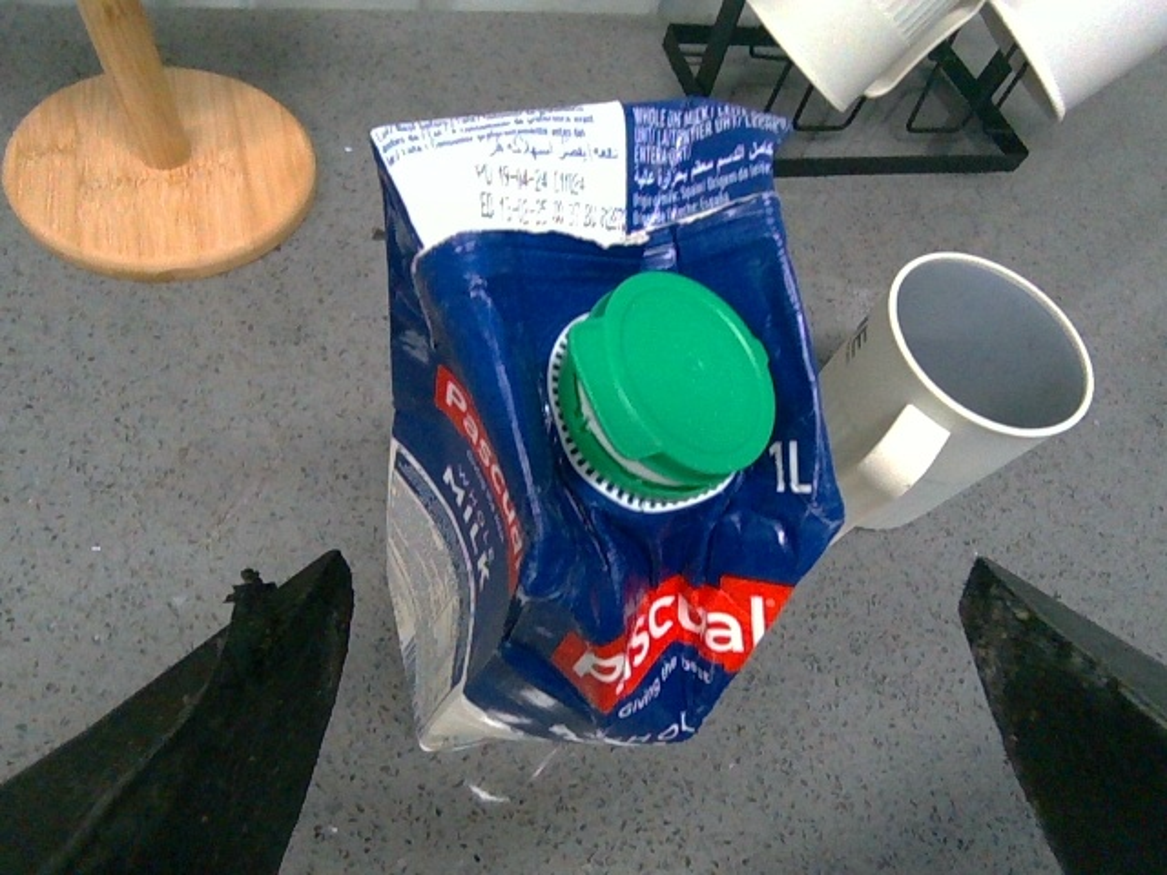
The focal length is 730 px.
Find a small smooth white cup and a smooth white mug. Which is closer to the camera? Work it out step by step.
Small smooth white cup: pixel (967, 369), depth ~ 31.6 cm
Smooth white mug: pixel (1080, 44), depth ~ 38.0 cm
Comparison: 31.6 < 38.0
Closer to the camera: small smooth white cup
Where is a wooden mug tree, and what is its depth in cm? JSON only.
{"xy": [155, 172], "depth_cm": 33.1}
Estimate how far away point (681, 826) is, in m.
0.25
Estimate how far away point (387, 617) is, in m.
0.27
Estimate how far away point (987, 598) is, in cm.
9.5
